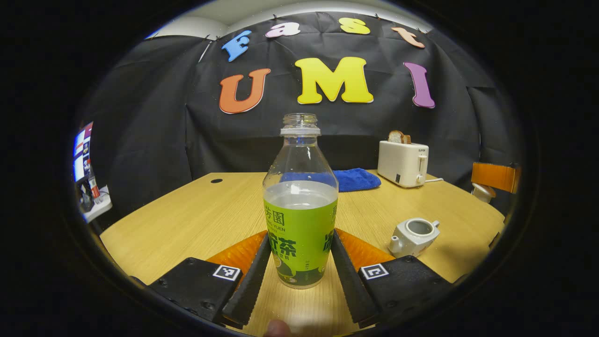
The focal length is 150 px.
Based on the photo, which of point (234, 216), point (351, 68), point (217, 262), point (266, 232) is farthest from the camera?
point (351, 68)

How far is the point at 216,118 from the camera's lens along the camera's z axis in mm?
638

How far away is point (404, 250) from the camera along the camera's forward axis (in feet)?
0.41

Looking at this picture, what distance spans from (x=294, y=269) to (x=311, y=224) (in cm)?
5.7

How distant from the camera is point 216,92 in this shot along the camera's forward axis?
0.61 meters

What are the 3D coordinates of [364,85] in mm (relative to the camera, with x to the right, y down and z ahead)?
(286, -429, 501)

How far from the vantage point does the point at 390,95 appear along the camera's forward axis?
0.49m

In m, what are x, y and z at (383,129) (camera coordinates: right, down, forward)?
(0.358, -0.207, 0.542)

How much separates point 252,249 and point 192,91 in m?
1.02

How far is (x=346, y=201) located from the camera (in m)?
0.34

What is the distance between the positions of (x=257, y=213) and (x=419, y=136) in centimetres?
78.2

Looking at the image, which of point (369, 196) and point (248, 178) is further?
point (248, 178)

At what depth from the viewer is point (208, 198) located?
383 mm

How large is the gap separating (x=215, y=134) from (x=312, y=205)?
0.75 metres

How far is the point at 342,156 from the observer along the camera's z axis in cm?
60.3

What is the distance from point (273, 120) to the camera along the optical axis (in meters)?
0.60

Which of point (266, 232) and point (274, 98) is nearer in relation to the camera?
point (266, 232)

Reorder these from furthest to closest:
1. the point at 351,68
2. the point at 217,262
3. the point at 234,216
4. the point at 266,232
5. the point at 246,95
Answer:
1. the point at 246,95
2. the point at 351,68
3. the point at 234,216
4. the point at 266,232
5. the point at 217,262

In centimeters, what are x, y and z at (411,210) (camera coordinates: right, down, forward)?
(25.4, 9.8, 25.9)

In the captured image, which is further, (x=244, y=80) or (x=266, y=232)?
(x=244, y=80)

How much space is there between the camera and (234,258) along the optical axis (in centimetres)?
8.4

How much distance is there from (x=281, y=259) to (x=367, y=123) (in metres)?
0.61

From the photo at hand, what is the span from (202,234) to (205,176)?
0.51m
